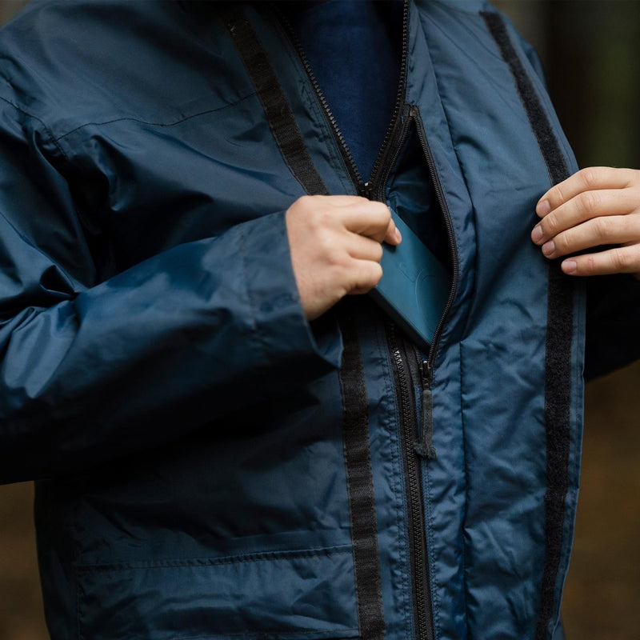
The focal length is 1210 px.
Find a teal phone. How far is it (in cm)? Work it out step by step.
Position in the image: (413, 286)
Edges: (392, 210), (426, 351)
Size in pixels = √((426 - 392)² + (351 - 210)²) = 145 px
True size ≈ 10.5 cm
Depth = focal length × true size / size in pixels = 1210 × 10.5 / 145 = 87.6 cm
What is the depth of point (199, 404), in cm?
80.3
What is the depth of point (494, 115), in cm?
92.6
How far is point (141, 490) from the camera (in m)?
0.860
